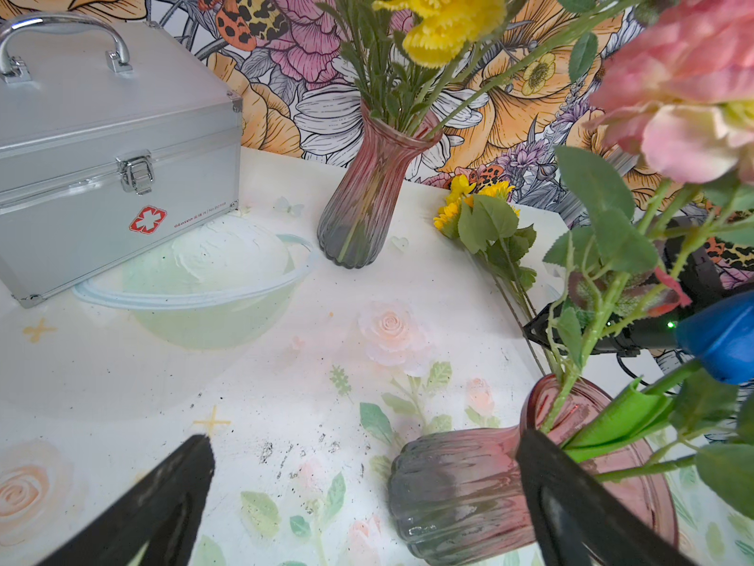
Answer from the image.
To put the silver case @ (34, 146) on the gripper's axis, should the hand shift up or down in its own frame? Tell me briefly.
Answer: Shift up.
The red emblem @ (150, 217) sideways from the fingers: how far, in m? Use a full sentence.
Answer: The side-to-side move that centers the gripper on the red emblem @ (150, 217) is 0.243 m to the left.
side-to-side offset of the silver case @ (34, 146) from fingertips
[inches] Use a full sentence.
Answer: The side offset from the fingertips to the silver case @ (34, 146) works out to 9.7 in to the left.
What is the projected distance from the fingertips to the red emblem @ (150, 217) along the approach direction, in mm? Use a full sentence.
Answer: Moving straight along its axis, the tool tip reaches the level of the red emblem @ (150, 217) after 280 mm.
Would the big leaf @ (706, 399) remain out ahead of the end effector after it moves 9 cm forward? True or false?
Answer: False
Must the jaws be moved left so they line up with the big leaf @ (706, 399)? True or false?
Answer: False
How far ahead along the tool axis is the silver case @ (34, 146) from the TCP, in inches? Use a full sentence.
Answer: The fingertips would draw even with the silver case @ (34, 146) after a forward move of 7.3 in.
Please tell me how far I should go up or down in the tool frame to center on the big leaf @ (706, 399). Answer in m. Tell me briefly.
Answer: Go 0.045 m down.
